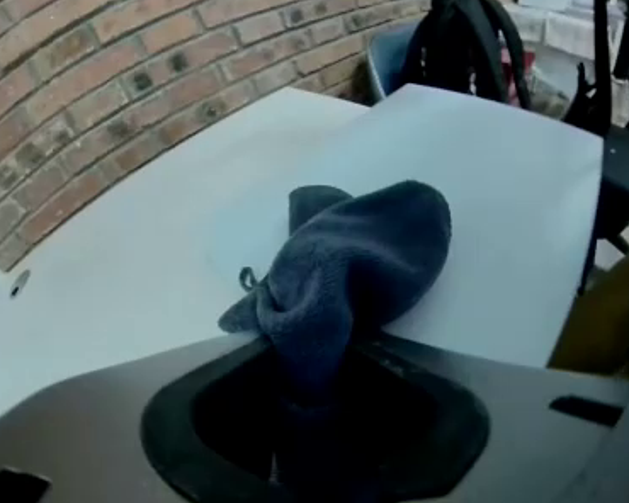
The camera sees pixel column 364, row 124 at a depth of 9.9 inches.
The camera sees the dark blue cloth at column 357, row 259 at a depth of 3.6 inches.
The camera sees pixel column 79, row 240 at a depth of 14.0 inches.
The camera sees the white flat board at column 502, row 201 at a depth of 6.3 inches.
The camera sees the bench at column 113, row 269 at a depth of 11.7 inches.
